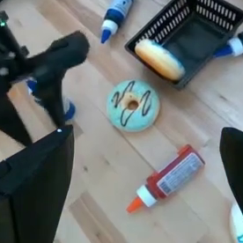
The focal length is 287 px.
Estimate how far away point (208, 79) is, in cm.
44.3
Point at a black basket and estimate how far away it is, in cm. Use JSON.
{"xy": [196, 21], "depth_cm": 49.0}
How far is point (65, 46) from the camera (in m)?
0.253
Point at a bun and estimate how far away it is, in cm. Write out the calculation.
Position in the image: (158, 58)
Opposite edges: (139, 41), (180, 78)
Size in pixels = sqrt((180 - 139)^2 + (78 - 41)^2) = 55 px
Physical size: about 8.1 cm
Distance from the camera = focal length * physical size / size in pixels = 287 * 8.1 / 55 = 42.3 cm
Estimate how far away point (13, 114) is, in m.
0.310
